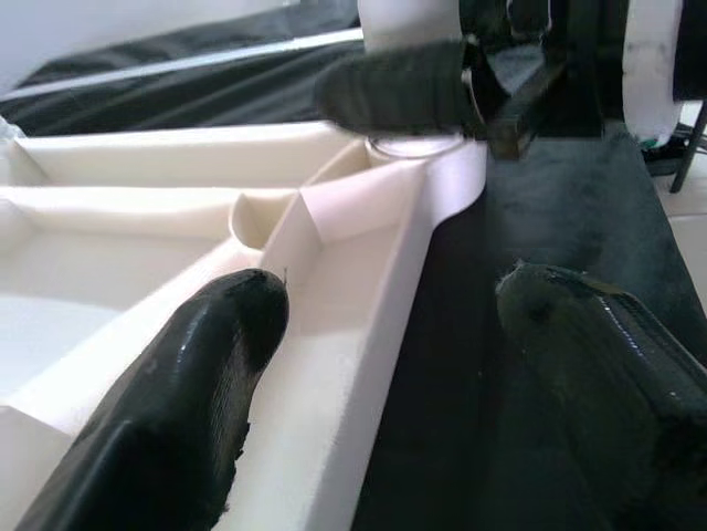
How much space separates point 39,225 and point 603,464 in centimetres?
31.8

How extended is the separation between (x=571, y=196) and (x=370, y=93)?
5.18 inches

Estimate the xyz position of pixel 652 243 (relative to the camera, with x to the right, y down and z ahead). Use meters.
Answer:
(0.119, -0.008, 0.182)

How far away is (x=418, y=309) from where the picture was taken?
18.6 cm

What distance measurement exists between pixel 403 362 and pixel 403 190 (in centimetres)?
7.1

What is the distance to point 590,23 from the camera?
107mm

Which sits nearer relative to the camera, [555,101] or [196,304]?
[196,304]

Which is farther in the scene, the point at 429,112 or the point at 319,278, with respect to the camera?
the point at 319,278

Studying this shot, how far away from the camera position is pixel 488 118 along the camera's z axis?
4.50 inches

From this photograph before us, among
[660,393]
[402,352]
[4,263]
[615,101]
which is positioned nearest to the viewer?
[660,393]

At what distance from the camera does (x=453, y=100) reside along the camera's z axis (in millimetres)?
112

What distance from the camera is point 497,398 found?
0.496 ft

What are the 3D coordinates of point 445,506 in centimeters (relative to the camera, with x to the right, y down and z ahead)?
(2.5, 7.1, 13.1)

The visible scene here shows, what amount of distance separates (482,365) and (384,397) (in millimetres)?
37

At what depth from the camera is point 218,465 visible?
2.62 inches

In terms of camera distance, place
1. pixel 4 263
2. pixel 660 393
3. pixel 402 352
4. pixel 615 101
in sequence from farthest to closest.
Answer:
pixel 4 263, pixel 402 352, pixel 615 101, pixel 660 393

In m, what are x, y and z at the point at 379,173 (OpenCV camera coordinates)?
(0.009, -0.037, 0.186)

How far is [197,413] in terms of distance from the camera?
0.061 meters

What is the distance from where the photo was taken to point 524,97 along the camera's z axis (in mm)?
114

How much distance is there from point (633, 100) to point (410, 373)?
10.8 cm

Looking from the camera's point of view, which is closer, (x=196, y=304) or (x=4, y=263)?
(x=196, y=304)

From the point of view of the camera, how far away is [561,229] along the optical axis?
0.655ft

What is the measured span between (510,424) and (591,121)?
0.308 ft
